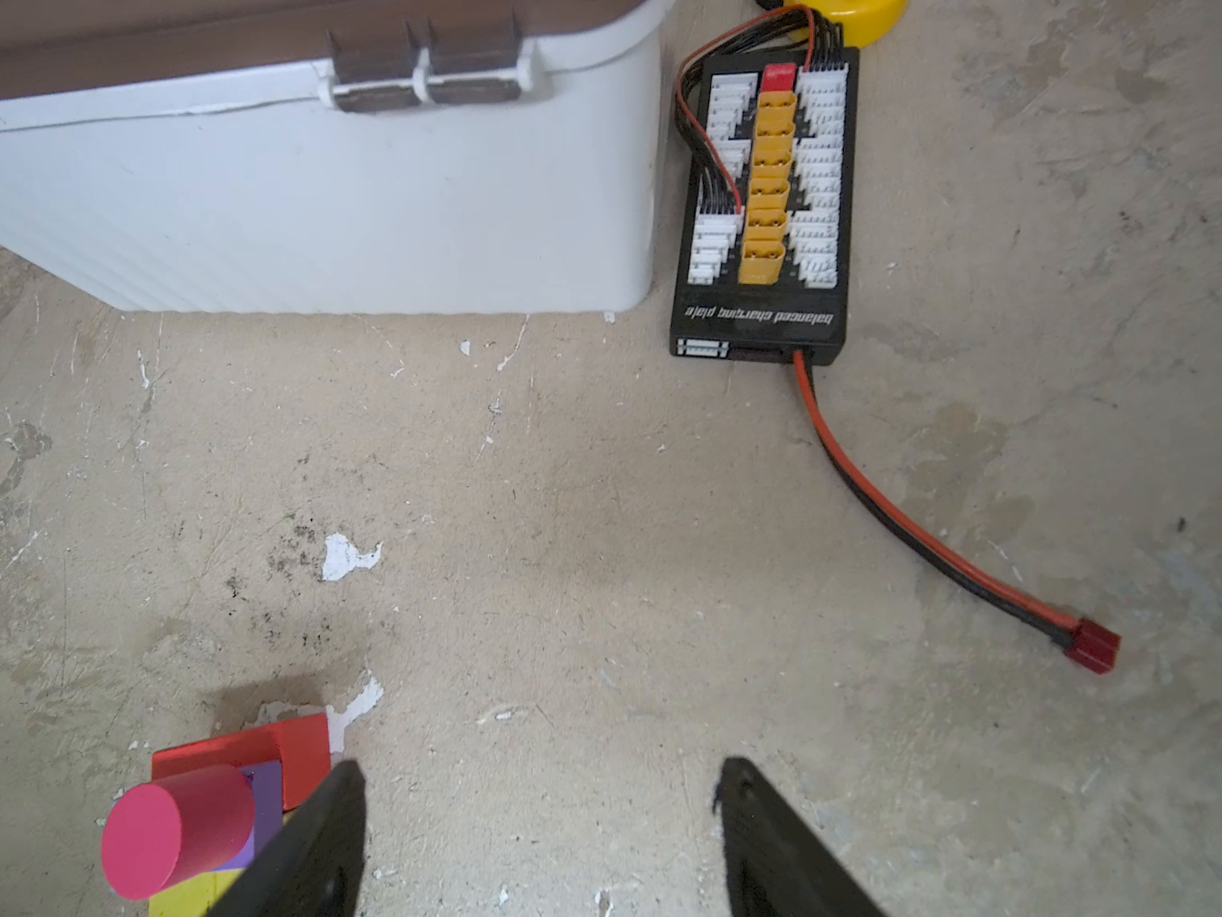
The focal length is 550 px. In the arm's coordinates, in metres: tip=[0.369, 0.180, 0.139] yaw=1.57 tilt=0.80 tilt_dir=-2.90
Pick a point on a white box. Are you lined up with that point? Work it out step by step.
White box: at (311, 211)
Where the gripper would land if it went straight down: (610, 720)
Offset right in the image ≈ -0.092 m
Offset up in the image ≈ 0.169 m
Image right, in the arm's axes = (cos(yaw), sin(yaw)) = (cos(1.57), sin(1.57)) = (0.001, 1.000)
Image up, in the arm's axes = (-sin(yaw), cos(yaw)) = (-1.000, 0.001)
Move = offset right × image right + offset up × image up = -0.092 × (0.001, 1.000) + 0.169 × (-1.000, 0.001) = (-0.169, -0.092) m
Goal = tip + move = (0.369, 0.180) + (-0.169, -0.092) = (0.200, 0.088) m
Length of the move = √((-0.169)² + (-0.092)²) = 0.192 m
Lined up (within 0.02 m)? 0.192 ≥ 0.02, so no
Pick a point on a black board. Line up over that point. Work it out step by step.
Black board: at (763, 192)
Where the gripper would land if it went straight down: (610, 720)
Offset right in the image ≈ 0.076 m
Offset up in the image ≈ 0.196 m
Image right, in the arm's axes = (cos(yaw), sin(yaw)) = (cos(1.57), sin(1.57)) = (0.001, 1.000)
Image up, in the arm's axes = (-sin(yaw), cos(yaw)) = (-1.000, 0.001)
Move = offset right × image right + offset up × image up = 0.076 × (0.001, 1.000) + 0.196 × (-1.000, 0.001) = (-0.196, 0.076) m
Goal = tip + move = (0.369, 0.180) + (-0.196, 0.076) = (0.173, 0.256) m
Length of the move = √((-0.196)² + 0.076²) = 0.210 m
Lined up to begin with (within 0.02 m)? 0.210 ≥ 0.02, so no
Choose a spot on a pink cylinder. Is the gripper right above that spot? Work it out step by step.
Pink cylinder: at (175, 826)
Where the gripper would land if it went straight down: (610, 720)
Offset right in the image ≈ -0.122 m
Offset up in the image ≈ -0.023 m
Image right, in the arm's axes = (cos(yaw), sin(yaw)) = (cos(1.57), sin(1.57)) = (0.001, 1.000)
Image up, in the arm's axes = (-sin(yaw), cos(yaw)) = (-1.000, 0.001)
Move = offset right × image right + offset up × image up = -0.122 × (0.001, 1.000) + (-0.023) × (-1.000, 0.001) = (0.023, -0.122) m
Goal = tip + move = (0.369, 0.180) + (0.023, -0.122) = (0.392, 0.058) m
Length of the move = √(0.023² + (-0.122)²) = 0.124 m
Lined up (within 0.02 m)? 0.124 ≥ 0.02, so no
